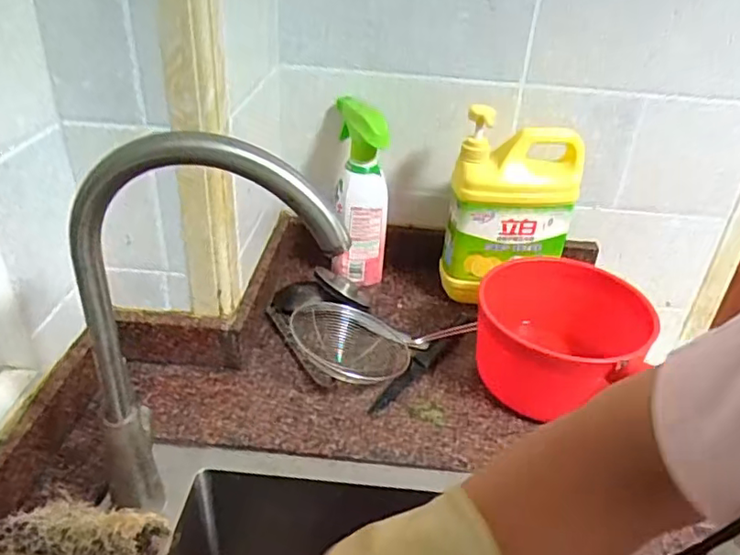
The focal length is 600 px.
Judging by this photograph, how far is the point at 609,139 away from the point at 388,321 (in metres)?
0.358

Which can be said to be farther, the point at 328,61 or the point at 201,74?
the point at 328,61

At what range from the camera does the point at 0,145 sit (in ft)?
1.488

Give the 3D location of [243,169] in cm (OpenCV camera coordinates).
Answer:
(-6.8, -5.8, 32.3)

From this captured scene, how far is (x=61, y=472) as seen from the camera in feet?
1.748

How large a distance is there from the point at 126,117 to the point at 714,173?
704 mm

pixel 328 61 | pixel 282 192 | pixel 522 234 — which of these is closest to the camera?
pixel 282 192

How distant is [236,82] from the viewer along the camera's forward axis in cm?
73.1

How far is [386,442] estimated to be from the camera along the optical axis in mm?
584

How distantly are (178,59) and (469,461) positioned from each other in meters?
0.442

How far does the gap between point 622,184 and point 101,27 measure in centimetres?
62.8

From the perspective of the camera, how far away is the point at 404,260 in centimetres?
81.8

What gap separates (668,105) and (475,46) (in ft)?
0.876

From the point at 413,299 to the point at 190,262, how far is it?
0.304 meters

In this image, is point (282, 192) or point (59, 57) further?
point (59, 57)

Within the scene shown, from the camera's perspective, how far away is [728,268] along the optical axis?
853mm

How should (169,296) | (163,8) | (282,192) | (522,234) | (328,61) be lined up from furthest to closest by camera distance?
(328,61)
(522,234)
(169,296)
(163,8)
(282,192)

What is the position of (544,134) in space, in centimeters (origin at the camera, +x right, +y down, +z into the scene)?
(20.1, -16.5, 69.1)

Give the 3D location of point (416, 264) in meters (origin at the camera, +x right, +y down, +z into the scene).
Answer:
(0.063, -0.018, 0.820)

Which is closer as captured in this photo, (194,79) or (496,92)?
(194,79)

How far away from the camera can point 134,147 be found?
32.5cm

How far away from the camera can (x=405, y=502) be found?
546mm

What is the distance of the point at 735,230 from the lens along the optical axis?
82.3 centimetres
